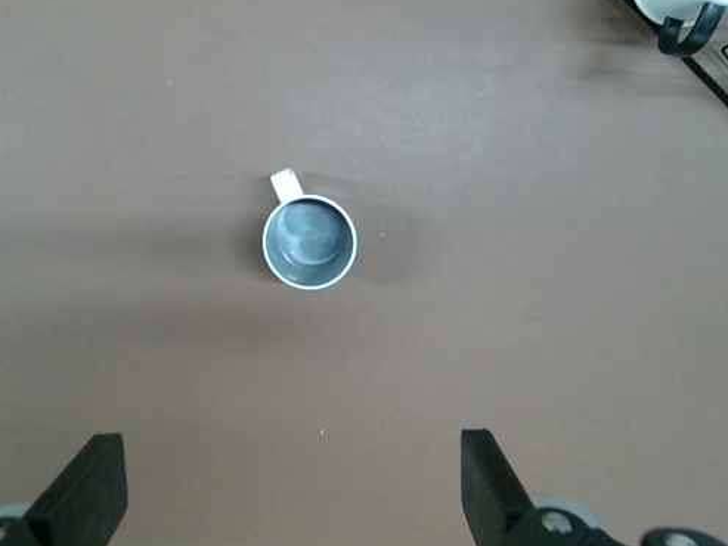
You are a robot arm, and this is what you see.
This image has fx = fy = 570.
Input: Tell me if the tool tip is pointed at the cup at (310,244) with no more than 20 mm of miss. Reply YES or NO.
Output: YES.
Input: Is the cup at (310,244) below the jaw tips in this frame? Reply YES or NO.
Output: NO.
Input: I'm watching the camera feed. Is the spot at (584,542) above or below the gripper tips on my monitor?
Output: Below.
